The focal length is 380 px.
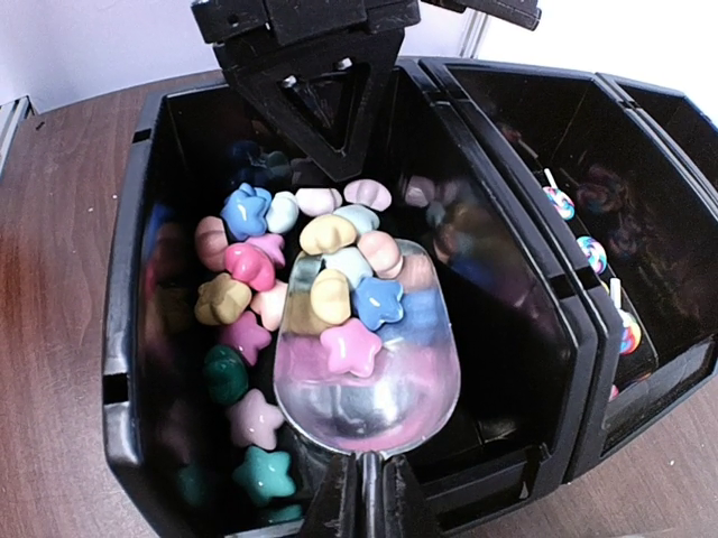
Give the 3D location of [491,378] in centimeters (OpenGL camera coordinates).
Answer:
(4.9, -4.3, -13.6)

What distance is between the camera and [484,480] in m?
0.097

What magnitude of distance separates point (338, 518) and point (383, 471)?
0.020m

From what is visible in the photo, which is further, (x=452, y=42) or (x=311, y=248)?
(x=452, y=42)

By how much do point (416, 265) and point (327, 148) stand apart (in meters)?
0.063

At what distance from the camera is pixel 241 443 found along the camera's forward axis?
13.2cm

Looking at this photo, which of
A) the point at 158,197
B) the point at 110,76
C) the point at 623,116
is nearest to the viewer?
the point at 158,197

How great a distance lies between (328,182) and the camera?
19.4cm

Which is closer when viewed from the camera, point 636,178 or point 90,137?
point 636,178

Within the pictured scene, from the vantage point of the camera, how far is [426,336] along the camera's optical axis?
12.3 centimetres

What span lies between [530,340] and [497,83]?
0.455ft

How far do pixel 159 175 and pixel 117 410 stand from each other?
0.281 ft

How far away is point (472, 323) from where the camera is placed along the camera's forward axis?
0.145m

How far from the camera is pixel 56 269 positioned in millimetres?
202

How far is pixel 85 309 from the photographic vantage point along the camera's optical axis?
0.191 m

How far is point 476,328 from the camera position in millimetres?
144

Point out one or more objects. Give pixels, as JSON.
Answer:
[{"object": "clear plastic scoop", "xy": [376, 387]}]

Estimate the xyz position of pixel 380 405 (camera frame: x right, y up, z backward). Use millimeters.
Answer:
(5, -41, -107)
